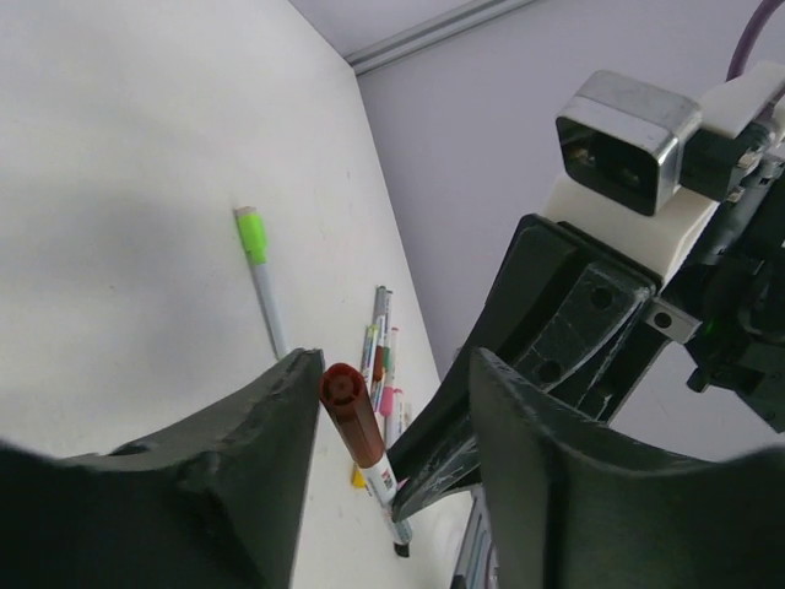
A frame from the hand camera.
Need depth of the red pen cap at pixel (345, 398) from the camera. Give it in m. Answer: about 0.127 meters
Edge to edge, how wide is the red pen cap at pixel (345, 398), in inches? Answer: about 0.4 inches
